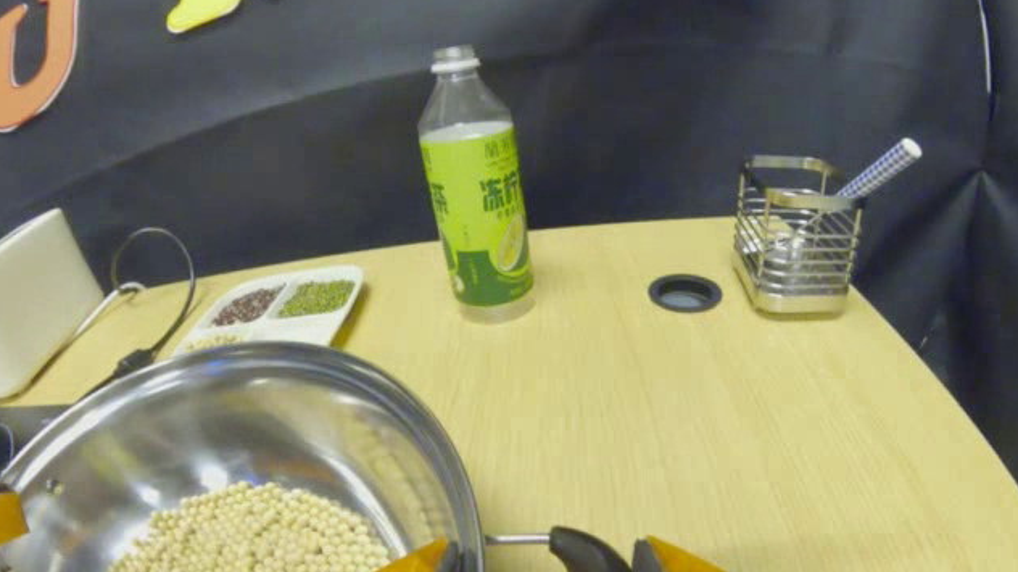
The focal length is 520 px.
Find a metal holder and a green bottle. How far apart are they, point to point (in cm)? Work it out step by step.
Metal holder: pixel (798, 224), depth ≈ 30.3 cm
Green bottle: pixel (467, 128), depth ≈ 29.0 cm
Gap across the image ≈ 22.2 cm
Depth gap = 30.3 − 29.0 = 1.3 cm
Distance = √(gap across the image² + depth gap²) = √(22.2² + 1.3²) = 22.2 cm
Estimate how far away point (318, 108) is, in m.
0.514
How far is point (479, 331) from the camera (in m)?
0.367
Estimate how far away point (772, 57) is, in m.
0.485
